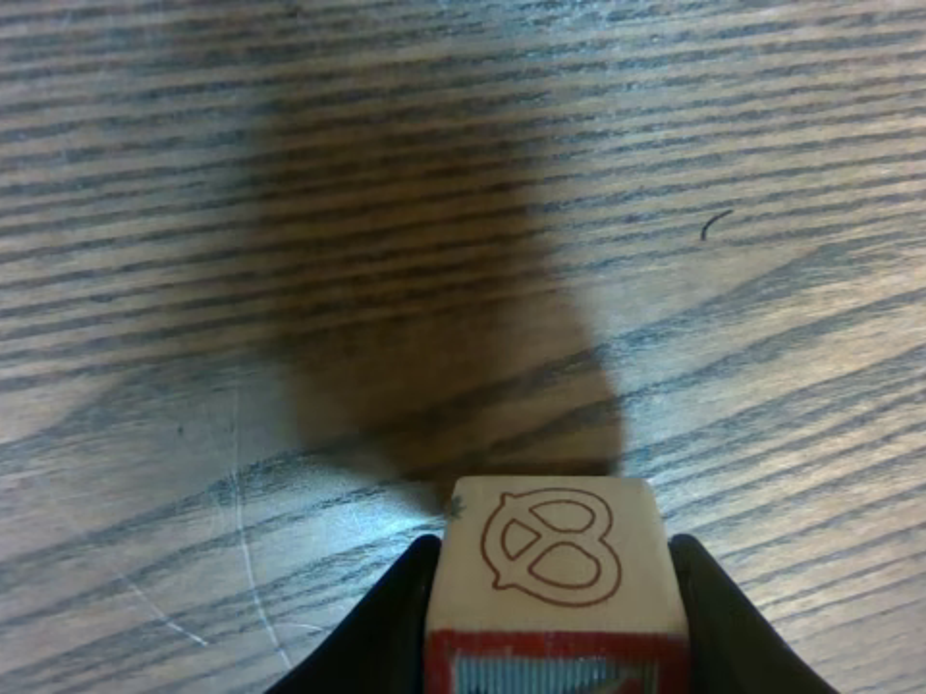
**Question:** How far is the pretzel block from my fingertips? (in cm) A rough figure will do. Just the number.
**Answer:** 2

